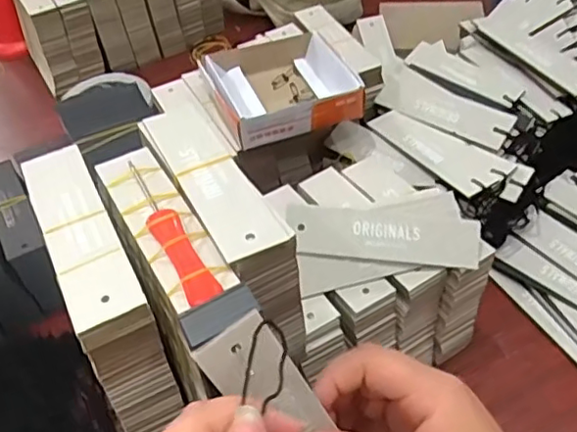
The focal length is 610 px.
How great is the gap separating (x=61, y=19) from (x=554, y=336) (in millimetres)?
620

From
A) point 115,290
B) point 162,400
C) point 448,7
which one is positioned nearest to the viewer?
point 115,290

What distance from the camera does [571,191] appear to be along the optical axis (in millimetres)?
533

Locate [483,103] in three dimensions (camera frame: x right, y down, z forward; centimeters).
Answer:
(16.9, -9.8, 53.2)

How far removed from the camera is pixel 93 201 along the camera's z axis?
0.313m

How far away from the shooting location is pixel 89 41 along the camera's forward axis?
0.745 m

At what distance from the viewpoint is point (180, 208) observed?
31.2 cm

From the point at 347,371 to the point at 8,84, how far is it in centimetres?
68.7

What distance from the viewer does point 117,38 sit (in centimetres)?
75.9

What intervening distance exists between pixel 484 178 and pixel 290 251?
0.248 metres

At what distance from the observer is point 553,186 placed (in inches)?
21.26

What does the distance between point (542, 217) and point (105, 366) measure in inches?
15.29

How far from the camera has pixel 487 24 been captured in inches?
25.40

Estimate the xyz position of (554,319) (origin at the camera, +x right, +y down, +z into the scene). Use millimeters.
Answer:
(209, 81, 479)

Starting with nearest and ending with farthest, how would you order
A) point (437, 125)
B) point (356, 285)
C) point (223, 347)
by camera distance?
point (223, 347) < point (356, 285) < point (437, 125)

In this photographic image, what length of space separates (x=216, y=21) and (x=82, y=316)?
0.643 metres

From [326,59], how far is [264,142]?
0.353ft

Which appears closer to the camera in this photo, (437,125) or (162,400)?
(162,400)

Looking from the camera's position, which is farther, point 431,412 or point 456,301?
point 456,301

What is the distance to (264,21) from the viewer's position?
85.0 cm

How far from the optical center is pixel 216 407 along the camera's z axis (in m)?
0.228

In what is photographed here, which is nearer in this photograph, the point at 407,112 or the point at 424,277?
the point at 424,277

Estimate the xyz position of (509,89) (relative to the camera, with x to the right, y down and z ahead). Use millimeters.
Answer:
(214, -122, 592)
